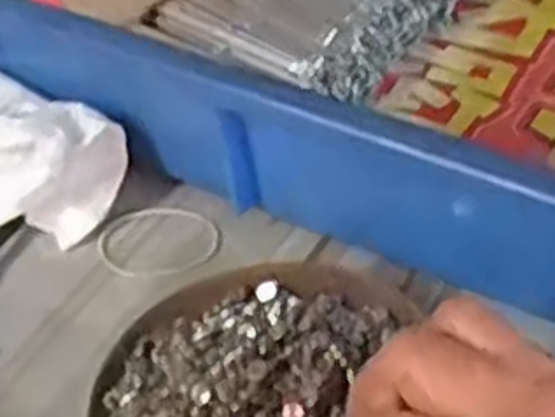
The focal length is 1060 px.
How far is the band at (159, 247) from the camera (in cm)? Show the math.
Edge pixels: (96, 249), (223, 234)
Real size ≈ 5.1 cm
Size in pixels = sqrt((223 - 96)^2 + (249 - 234)^2) = 128 px
Distance = focal length * real size / size in pixels = 1060 * 5.1 / 128 = 42.2 cm
